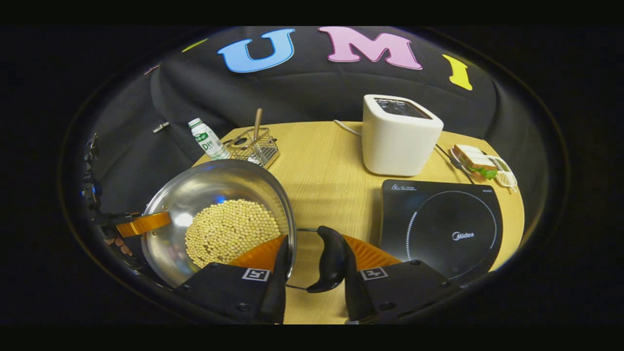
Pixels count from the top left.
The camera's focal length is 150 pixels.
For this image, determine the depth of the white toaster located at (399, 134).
17.7 cm
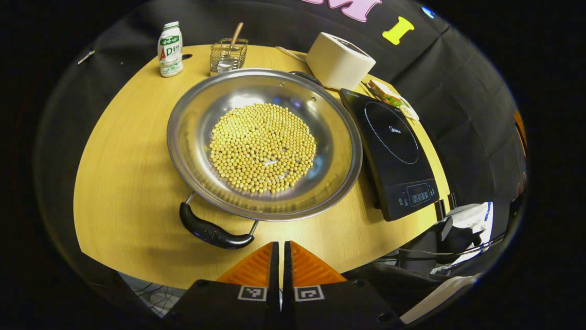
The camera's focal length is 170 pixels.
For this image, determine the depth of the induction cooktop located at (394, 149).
31.0 cm
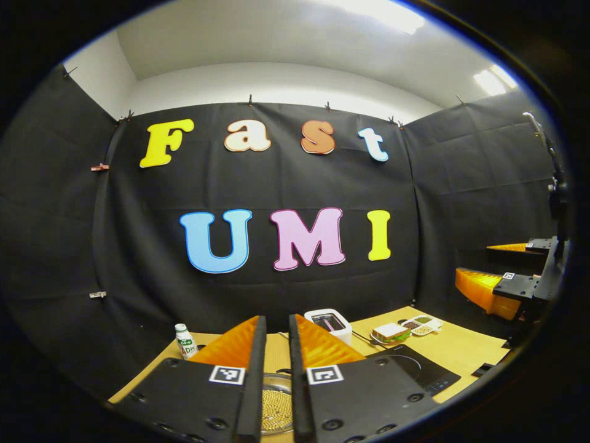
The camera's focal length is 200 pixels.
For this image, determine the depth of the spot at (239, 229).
86.7 cm
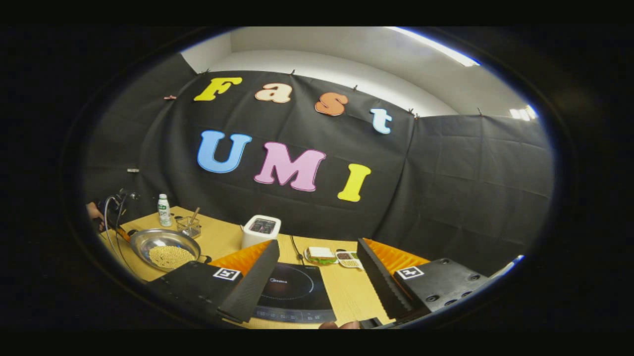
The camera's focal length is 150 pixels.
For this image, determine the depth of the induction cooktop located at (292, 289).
32.5 cm
